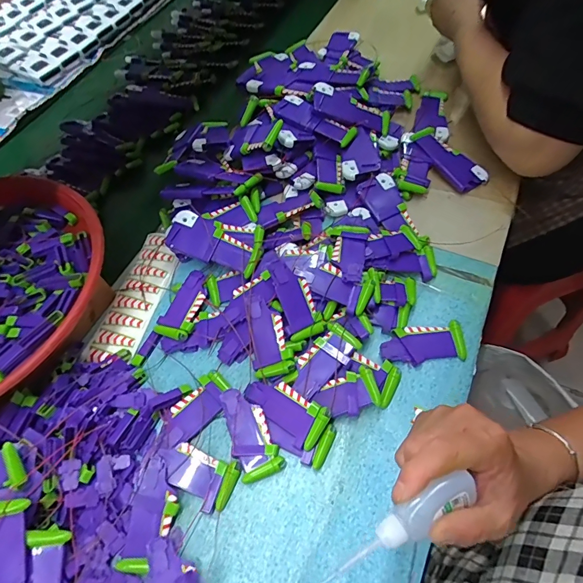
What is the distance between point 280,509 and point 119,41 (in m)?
0.992

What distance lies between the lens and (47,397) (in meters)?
0.392

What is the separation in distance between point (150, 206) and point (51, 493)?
1.277ft

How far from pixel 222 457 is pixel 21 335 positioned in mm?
230

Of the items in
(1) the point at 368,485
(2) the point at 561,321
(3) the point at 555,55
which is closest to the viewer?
(1) the point at 368,485

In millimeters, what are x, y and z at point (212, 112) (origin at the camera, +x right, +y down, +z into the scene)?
(-142, -321, 703)

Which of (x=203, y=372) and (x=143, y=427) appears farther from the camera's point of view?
(x=203, y=372)

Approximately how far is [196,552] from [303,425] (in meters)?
0.145

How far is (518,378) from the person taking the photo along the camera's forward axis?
2.616ft

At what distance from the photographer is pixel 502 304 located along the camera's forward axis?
2.588 feet

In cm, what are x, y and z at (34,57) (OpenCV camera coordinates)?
(-53.4, -48.6, 81.4)

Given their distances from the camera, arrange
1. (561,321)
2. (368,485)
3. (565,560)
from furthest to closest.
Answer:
(561,321), (368,485), (565,560)

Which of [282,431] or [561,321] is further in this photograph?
[561,321]

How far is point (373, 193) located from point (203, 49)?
1.596ft

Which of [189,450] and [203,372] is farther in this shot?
[203,372]

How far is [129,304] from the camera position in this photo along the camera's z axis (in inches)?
19.07

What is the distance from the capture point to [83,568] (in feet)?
1.109

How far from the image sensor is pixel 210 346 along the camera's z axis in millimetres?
448

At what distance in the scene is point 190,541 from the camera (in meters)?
0.356

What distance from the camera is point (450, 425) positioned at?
25.9cm

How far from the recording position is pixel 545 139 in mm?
438

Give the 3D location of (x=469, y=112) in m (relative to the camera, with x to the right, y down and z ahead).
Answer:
(0.247, -0.249, 0.546)

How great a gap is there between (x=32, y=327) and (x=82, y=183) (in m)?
0.322
